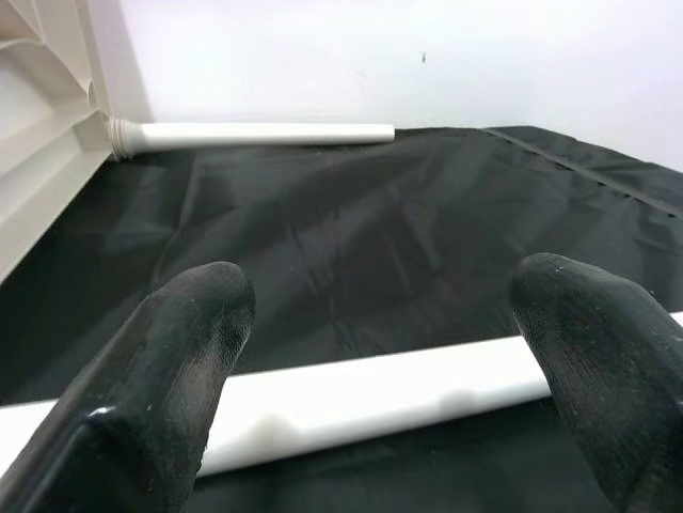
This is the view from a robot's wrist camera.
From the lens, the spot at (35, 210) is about 31.2 cm away.
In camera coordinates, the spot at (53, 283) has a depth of 28.8 cm.
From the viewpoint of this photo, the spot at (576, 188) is 50.0 cm away.
